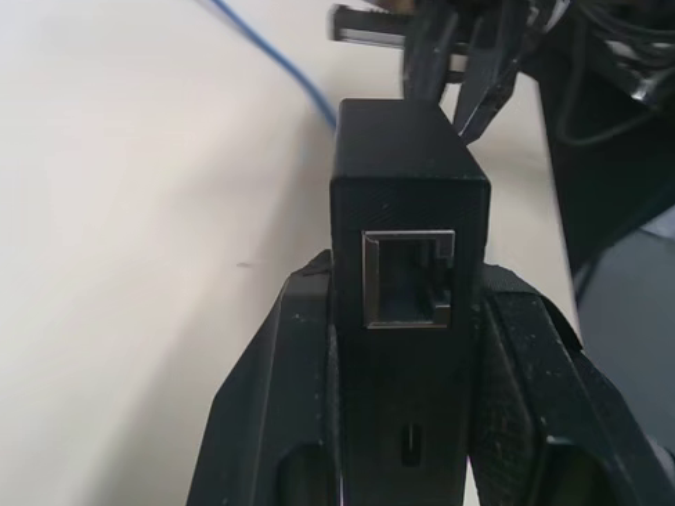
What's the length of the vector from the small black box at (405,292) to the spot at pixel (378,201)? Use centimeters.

1.3 cm

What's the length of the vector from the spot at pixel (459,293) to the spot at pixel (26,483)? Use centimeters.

13.0 cm

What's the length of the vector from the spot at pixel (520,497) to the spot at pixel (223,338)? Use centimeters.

14.6 cm

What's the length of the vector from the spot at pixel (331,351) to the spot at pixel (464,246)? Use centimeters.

2.2 cm

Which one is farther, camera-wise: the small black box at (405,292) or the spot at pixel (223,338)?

the spot at pixel (223,338)

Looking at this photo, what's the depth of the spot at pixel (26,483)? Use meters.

0.142 m

